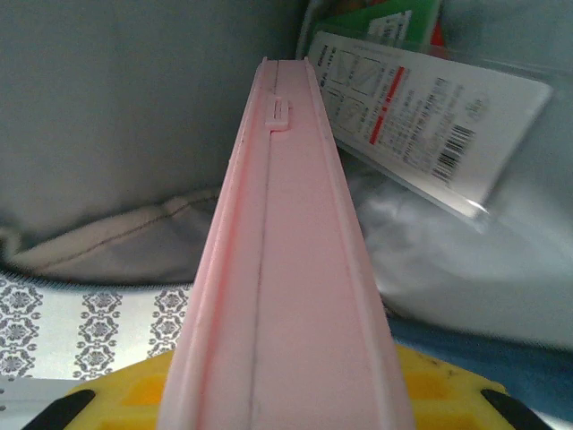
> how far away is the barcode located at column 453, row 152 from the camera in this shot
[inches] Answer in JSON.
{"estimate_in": 5.7}
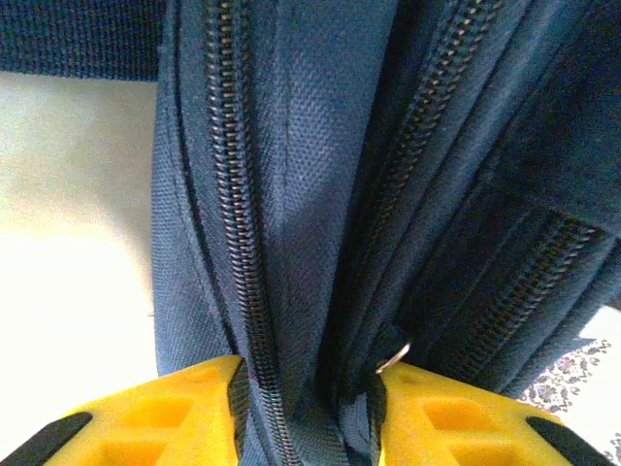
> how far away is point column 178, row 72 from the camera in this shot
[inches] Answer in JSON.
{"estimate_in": 2.8}
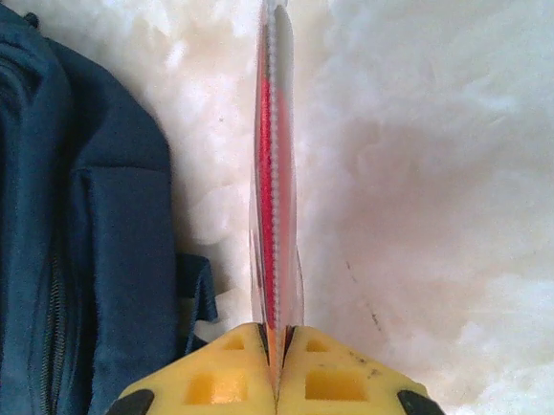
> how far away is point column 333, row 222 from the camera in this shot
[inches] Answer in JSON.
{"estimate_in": 6.4}
